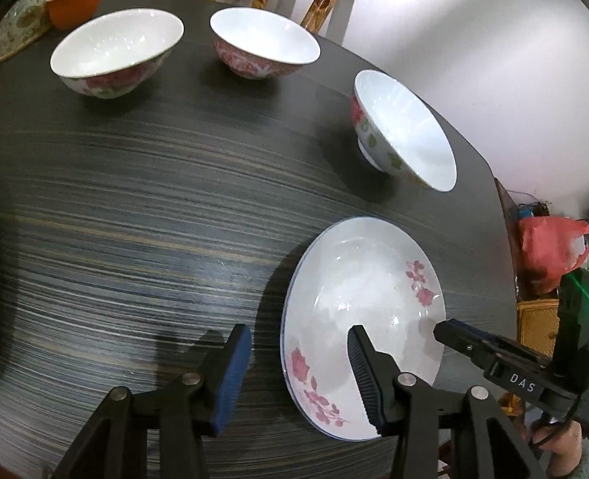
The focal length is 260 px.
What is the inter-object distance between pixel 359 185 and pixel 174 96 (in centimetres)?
19.3

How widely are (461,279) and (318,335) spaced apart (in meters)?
0.250

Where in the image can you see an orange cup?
(75, 5)

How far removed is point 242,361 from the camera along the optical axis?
0.096 metres

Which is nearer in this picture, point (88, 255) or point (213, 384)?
point (213, 384)

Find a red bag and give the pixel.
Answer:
(551, 248)

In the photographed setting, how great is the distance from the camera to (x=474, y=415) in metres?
0.046

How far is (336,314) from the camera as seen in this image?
0.614ft

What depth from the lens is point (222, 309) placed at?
155 mm

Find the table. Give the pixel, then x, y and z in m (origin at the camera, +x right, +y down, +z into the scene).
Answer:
[136, 207], at (-0.105, -0.023, 0.145)

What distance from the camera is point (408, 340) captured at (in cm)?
21.1

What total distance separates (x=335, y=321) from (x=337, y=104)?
241 mm

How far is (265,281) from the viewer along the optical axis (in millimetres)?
173

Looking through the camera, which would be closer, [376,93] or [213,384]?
[213,384]

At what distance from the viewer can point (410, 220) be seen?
0.268 metres

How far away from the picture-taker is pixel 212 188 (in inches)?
6.82

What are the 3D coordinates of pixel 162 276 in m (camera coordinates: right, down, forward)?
(-0.083, 0.022, 0.142)

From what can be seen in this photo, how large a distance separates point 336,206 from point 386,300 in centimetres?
9.5

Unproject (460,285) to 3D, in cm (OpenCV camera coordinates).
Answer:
(22.9, 5.9, 29.3)

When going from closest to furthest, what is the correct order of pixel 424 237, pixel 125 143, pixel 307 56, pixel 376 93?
pixel 125 143 < pixel 307 56 < pixel 376 93 < pixel 424 237
